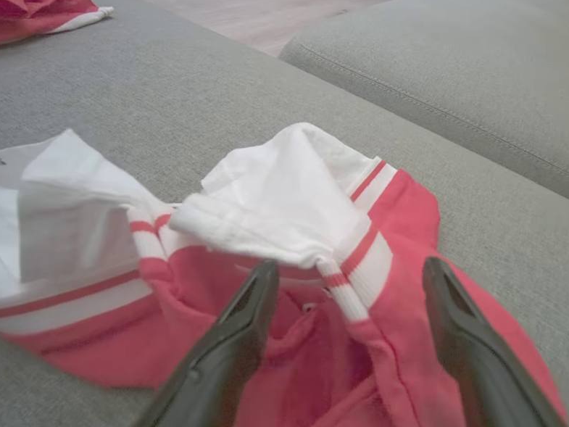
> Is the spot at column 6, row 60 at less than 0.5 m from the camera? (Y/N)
Y.
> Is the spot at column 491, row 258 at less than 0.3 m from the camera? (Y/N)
Y.
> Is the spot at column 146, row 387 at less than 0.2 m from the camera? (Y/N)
Y.
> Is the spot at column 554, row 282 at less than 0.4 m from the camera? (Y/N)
Y.
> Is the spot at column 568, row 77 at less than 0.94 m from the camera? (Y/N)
Y.
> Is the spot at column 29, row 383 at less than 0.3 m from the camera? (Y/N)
Y.
